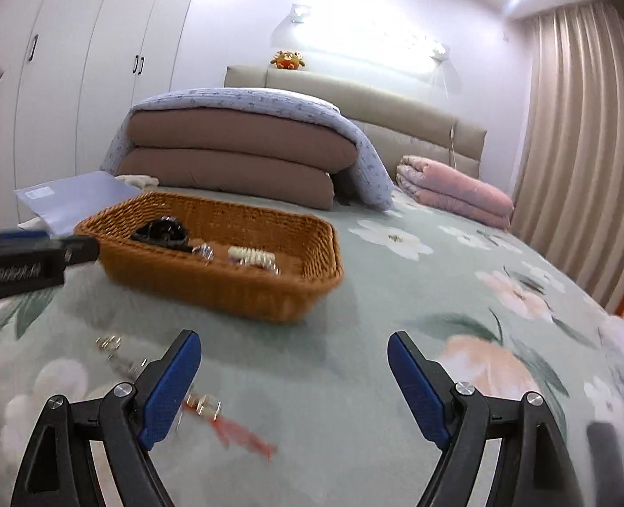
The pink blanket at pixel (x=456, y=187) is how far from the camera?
The camera is 115.7 centimeters from the pink blanket at pixel (x=456, y=187).
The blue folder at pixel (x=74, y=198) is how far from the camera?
The camera is 33.3 centimeters from the blue folder at pixel (x=74, y=198).
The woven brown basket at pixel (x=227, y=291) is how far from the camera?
The camera is 22.5 centimeters from the woven brown basket at pixel (x=227, y=291).
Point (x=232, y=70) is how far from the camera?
The camera is 144.5 centimeters from point (x=232, y=70).
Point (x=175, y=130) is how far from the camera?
The camera is 57.9 centimeters from point (x=175, y=130).
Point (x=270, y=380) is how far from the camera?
The camera is 19.0 centimeters from point (x=270, y=380).
